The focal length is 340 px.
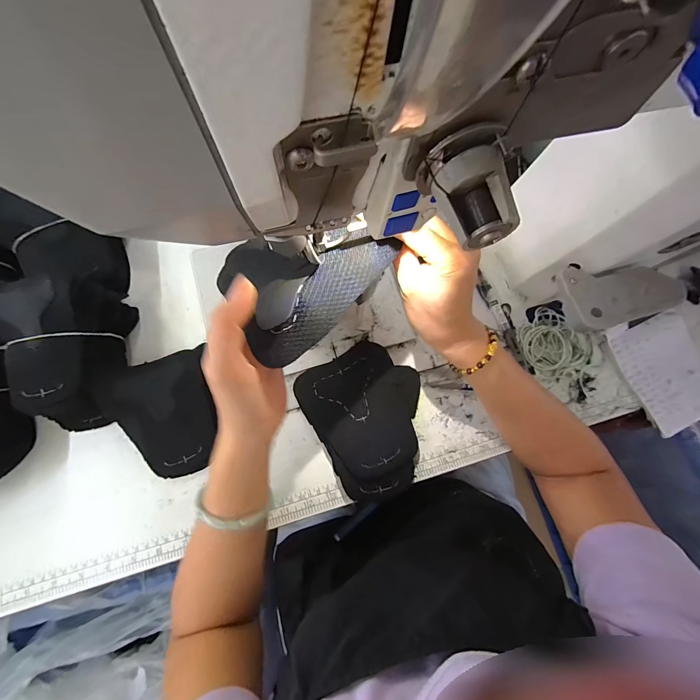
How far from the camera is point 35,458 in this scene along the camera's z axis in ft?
1.202

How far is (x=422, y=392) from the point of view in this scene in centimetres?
40.2

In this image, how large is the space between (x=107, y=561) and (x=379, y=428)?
12.14 inches

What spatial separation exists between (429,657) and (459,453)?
210mm

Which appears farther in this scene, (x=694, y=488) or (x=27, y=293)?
(x=694, y=488)

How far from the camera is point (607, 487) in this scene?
31.2cm

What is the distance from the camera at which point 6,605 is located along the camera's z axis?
0.327m

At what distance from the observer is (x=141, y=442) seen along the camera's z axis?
0.368m

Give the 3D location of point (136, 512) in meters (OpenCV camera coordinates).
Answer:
(-0.228, 0.173, 0.359)

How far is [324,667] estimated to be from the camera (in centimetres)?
21.3

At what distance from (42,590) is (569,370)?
2.007 feet

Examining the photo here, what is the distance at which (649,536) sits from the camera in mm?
250

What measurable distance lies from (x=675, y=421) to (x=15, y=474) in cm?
72.3

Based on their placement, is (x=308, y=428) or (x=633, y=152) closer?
(x=633, y=152)

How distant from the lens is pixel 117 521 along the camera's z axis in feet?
1.169

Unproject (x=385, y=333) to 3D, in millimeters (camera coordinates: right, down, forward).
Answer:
(43, -19, 406)

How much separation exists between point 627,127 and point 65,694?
3.171 ft

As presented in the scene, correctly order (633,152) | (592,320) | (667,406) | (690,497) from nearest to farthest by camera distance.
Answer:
(633,152) < (592,320) < (667,406) < (690,497)

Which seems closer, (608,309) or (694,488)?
(608,309)

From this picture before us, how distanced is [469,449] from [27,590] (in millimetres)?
475

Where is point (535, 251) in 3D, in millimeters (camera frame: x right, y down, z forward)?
(212, -112, 382)

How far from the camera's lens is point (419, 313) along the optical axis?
26.2cm

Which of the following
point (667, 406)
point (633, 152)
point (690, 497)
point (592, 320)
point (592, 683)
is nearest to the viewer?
point (592, 683)
